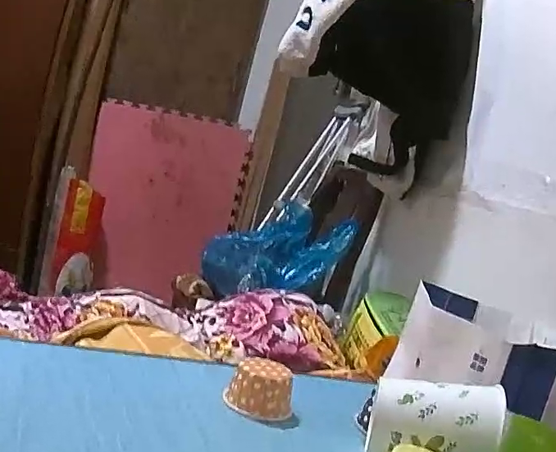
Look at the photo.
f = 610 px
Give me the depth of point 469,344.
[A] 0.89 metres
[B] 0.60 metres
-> A
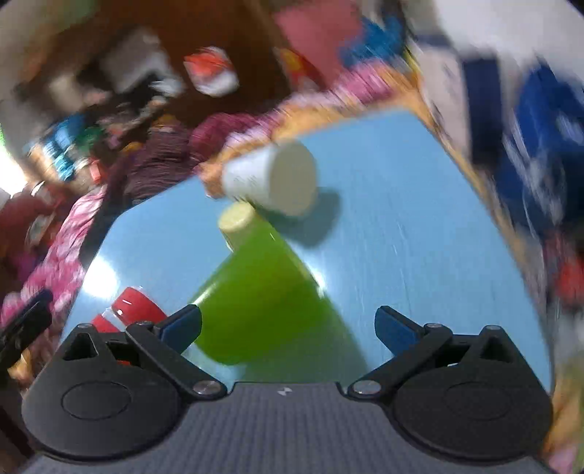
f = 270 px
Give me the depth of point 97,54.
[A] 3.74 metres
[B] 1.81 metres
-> B
